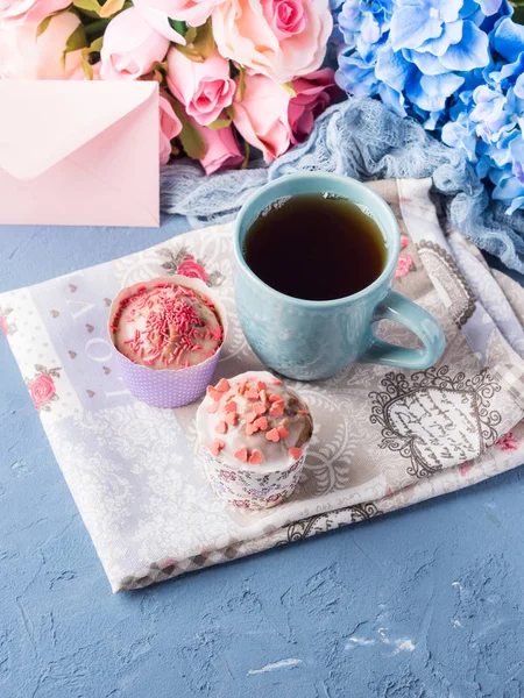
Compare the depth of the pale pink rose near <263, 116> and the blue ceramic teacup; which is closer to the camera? The blue ceramic teacup
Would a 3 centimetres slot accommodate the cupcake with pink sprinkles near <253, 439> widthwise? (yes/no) No
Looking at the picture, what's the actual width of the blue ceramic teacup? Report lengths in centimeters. 9.6 centimetres
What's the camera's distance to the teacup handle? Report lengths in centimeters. 72.6 centimetres
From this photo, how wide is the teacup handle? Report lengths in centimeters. 4.3 centimetres
